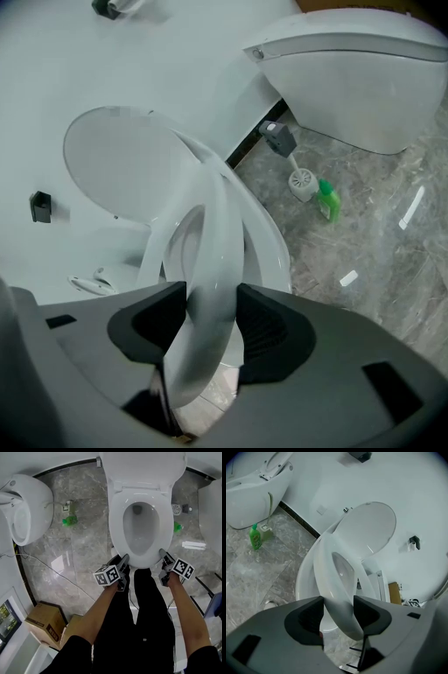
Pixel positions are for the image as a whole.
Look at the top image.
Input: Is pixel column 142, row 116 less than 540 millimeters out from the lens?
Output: Yes.
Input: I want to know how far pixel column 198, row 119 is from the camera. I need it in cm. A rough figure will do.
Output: 55
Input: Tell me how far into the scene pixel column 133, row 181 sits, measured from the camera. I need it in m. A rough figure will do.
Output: 0.35
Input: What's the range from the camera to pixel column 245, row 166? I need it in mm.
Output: 794
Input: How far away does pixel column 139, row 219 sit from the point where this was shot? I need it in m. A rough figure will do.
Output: 0.43
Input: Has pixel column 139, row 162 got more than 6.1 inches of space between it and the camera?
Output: Yes.
